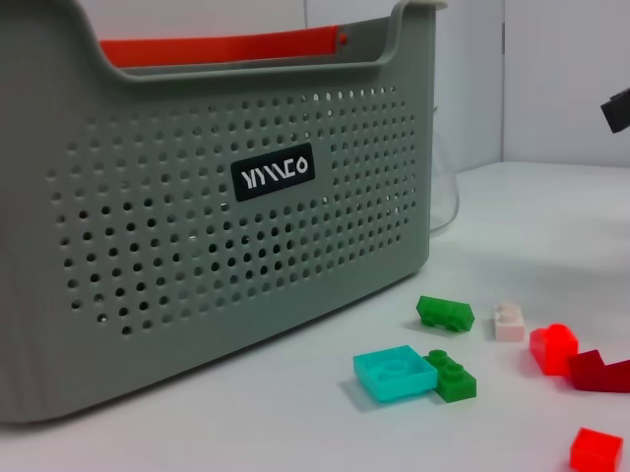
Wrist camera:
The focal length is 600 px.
how much further back is the point at (138, 15) compared to the point at (172, 403) 229 mm
So which is further, the point at (171, 382) or the point at (126, 446)? the point at (171, 382)
Estimate the distance between the camera and the point at (27, 418). 283 mm
What is the depth value of the point at (311, 212)? 357 mm
How far back from the lens is the point at (162, 331)? 307 mm
